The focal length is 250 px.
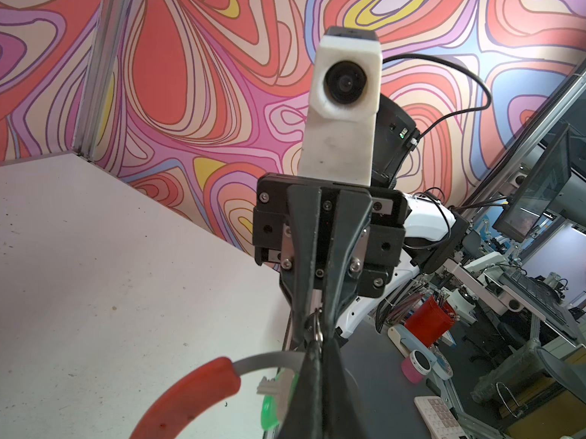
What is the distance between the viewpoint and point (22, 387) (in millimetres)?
364

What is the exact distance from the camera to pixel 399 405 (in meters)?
0.615

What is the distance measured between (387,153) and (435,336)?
0.831 meters

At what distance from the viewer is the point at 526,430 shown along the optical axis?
1.517 m

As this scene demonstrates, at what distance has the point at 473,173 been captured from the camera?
2.115 feet

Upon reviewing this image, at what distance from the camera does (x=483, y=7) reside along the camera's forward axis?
1.673ft

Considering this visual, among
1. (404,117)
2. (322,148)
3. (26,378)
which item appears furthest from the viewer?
(26,378)

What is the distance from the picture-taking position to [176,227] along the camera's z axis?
724 mm

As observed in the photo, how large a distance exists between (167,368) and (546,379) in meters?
2.554

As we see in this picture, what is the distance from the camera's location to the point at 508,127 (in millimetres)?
590

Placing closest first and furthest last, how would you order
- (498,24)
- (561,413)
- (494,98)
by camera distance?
1. (498,24)
2. (494,98)
3. (561,413)

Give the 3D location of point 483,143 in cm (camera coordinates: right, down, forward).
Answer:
(49.9, -18.7, 61.2)

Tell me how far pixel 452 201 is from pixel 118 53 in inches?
38.27

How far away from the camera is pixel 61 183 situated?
0.652 meters

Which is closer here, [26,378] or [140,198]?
[26,378]

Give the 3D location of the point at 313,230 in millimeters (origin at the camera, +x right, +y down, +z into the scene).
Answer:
(11, 5, 123)

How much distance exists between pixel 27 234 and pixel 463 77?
3.153 ft

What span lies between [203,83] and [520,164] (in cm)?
84.6

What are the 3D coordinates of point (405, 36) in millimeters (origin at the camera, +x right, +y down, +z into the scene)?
(264, -400, 557)

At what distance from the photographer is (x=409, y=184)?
0.681m

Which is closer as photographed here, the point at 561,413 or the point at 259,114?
the point at 259,114

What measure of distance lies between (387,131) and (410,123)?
0.086ft

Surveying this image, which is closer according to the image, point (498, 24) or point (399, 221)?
point (399, 221)
